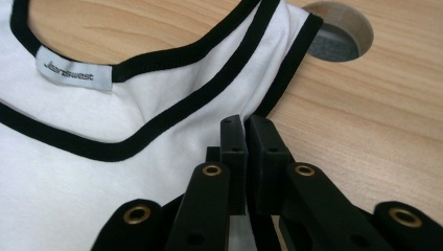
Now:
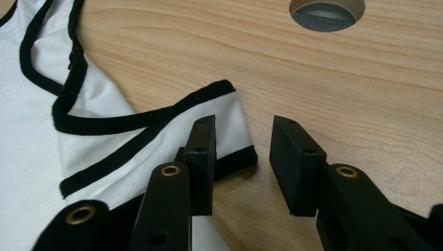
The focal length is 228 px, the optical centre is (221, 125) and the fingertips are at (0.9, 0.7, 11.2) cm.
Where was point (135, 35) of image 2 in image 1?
[101, 38]
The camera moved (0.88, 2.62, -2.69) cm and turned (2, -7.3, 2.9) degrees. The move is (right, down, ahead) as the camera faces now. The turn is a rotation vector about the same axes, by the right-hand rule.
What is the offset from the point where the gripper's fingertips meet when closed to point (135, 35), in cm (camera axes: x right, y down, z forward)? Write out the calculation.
Same point in image 1: (101, 38)
Lens distortion: small
With the camera's turn undone = (101, 38) rotated by (-2, 7.3, -2.9) degrees = (133, 57)
Disparity in y = 57 − 35 = 22 px
Pixels from centre = 57 − 125 = -68 px
Depth = (focal length × move down − pixels from centre × move ahead) ÷ disparity = (228 × 2.62 − (-68) × (-2.69)) ÷ 22 = (597.36 − 182.92) ÷ 22 = 414.44 ÷ 22 = 18.8 cm
Right of the camera = (x − centre x) × depth ÷ focal length = (135 − 221) × 18.8 ÷ 228 = -7.1 cm
Down from the camera = (y − centre y) × depth ÷ focal length = (35 − 125) × 18.8 ÷ 228 = -7.4 cm
Offset = (right, down, depth) − fingertips = (-7.1, -7.4, 18.8) − (0.9, 0.7, 11.2) = (-8.0, -8.1, 7.6) cm
Would closing now pinch that exact spot? no
